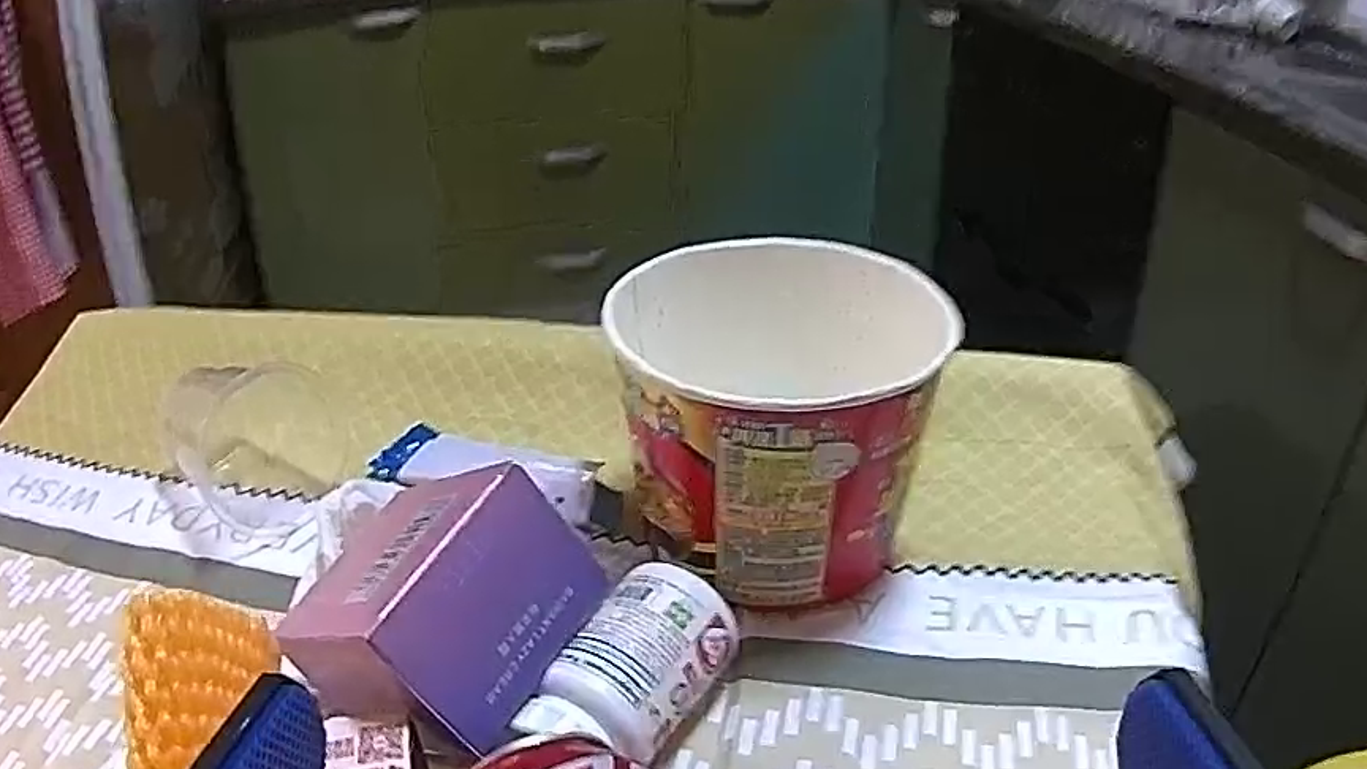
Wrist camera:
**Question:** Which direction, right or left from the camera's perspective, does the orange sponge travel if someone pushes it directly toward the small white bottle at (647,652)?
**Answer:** Right

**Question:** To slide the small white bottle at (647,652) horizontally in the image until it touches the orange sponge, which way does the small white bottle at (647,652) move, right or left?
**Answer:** Left

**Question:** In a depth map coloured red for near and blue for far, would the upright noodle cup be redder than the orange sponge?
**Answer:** No

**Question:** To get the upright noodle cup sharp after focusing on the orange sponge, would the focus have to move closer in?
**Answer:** No

